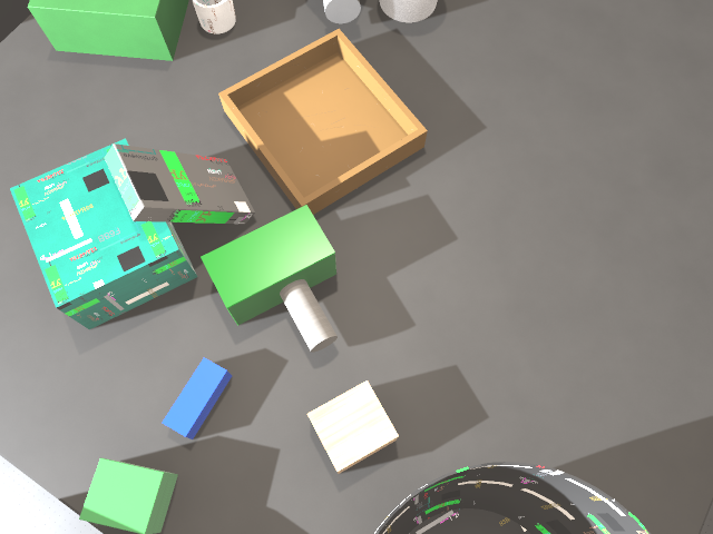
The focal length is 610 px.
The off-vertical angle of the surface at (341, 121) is 90 deg.
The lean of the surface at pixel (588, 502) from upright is 4 deg.
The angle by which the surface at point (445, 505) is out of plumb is 19 deg.
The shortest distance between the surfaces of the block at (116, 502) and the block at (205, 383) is 0.023 meters.
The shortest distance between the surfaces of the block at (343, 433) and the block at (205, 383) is 0.062 meters.
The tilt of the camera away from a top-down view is 21 deg.
